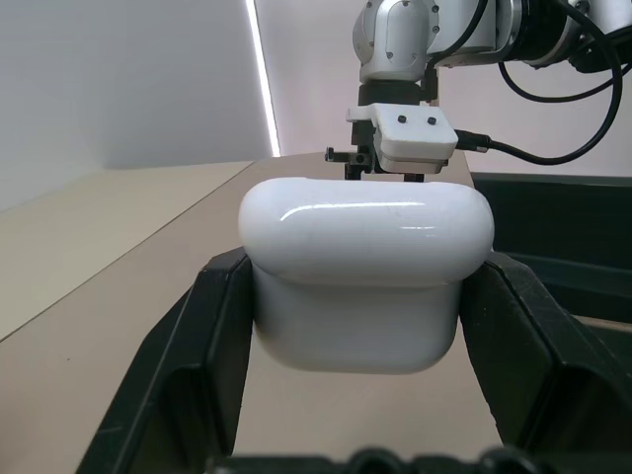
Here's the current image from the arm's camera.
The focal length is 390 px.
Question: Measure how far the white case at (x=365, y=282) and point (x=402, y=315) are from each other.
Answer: I'd say 14 mm.

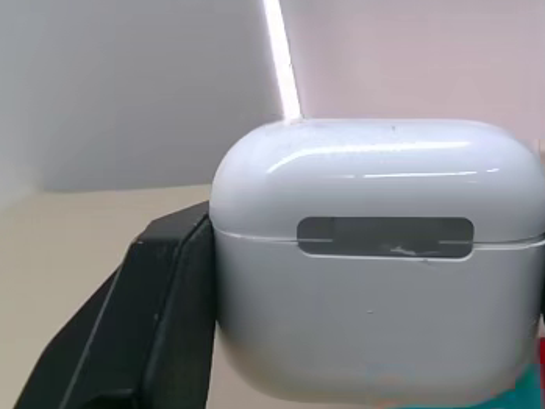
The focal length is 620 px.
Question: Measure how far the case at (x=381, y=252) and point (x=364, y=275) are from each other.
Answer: I'd say 4 mm.

